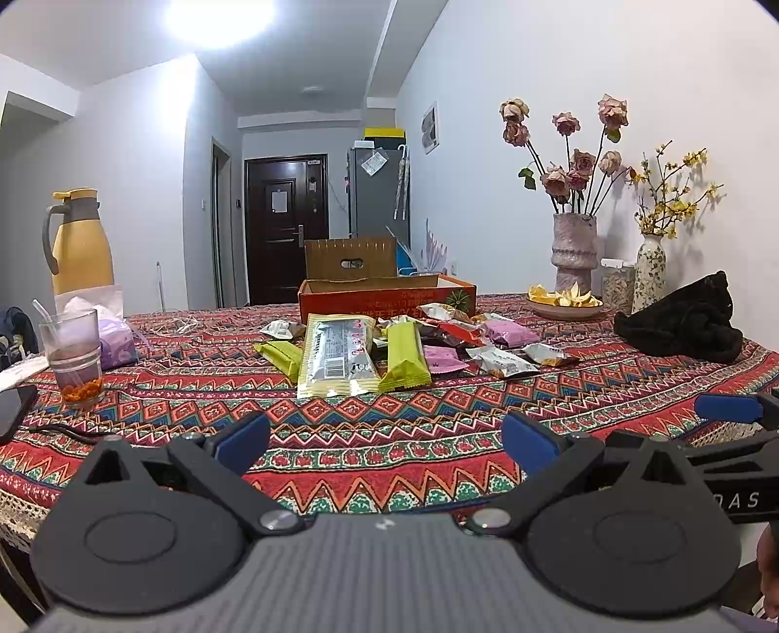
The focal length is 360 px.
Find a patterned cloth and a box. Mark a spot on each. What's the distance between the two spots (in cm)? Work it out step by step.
Patterned cloth: at (420, 447), depth ~ 26.6 cm
Box: at (385, 297), depth ~ 62.3 cm
Gap in the image plane ~ 14.2 cm
Depth gap = 62.3 - 26.6 = 35.7 cm
Straight-line distance = sqrt(gap in the image plane**2 + depth gap**2) = sqrt(14.2**2 + 35.7**2) = 38.4 cm
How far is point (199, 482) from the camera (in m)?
0.067
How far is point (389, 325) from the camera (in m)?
0.519
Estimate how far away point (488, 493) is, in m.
0.207
